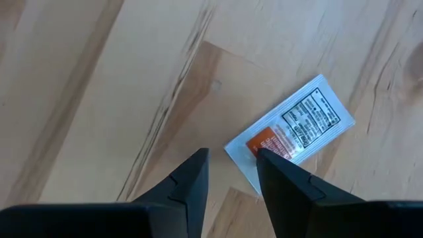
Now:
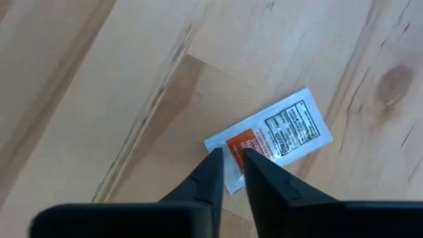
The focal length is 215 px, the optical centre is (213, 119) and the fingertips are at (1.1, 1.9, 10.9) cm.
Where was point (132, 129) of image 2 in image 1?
[154, 120]
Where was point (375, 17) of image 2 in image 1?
out of view
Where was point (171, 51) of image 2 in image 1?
[187, 39]
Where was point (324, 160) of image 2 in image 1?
[349, 144]
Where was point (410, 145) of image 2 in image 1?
out of view
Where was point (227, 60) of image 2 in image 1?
[245, 45]
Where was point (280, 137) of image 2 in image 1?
[299, 129]
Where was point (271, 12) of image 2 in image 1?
out of view
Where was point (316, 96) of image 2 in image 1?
[338, 78]
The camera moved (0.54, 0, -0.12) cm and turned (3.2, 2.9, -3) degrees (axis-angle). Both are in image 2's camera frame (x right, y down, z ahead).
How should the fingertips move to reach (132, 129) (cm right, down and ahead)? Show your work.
Same point in image 1: (154, 120)
Lens distortion: small
Corrected for the turn = (154, 120) rotated by (-3.2, -2.9, 3) degrees = (142, 129)
Parallax in x = 142 − 132 = 10 px
Pixels from centre = 142 − 213 = -71 px
Depth = (focal length × move right − pixels from centre × move ahead) ÷ parallax = (215 × 0.54 − (-71) × (-0.12)) ÷ 10 = (116.1 − 8.52) ÷ 10 = 107.58 ÷ 10 = 10.8 cm
Right of the camera = (x − centre x) × depth ÷ focal length = (132 − 213) × 10.8 ÷ 215 = -4.1 cm
Down from the camera = (y − centre y) × depth ÷ focal length = (129 − 119) × 10.8 ÷ 215 = 0.5 cm
From the fingertips = (right, down, depth) − fingertips = (-4.1, 0.5, 10.8) − (1.1, 1.9, 10.9) = (-5.2, -1.4, -0.1) cm
Between the fingers? no
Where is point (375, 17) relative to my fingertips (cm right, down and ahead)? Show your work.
Same point in image 1: out of view, so can't triangulate
Depth ≈ 11.9 cm
Right of the camera = (x − centre x) × depth ÷ focal length = (375 − 213) × 11.9 ÷ 215 = 9.0 cm
Down from the camera = (y − centre y) × depth ÷ focal length = (17 − 119) × 11.9 ÷ 215 = -5.6 cm
From the fingertips = (right, down, depth) − fingertips = (9.0, -5.6, 11.9) − (1.1, 1.9, 10.9) = (7.9, -7.5, 1.0) cm
Between the fingers? no
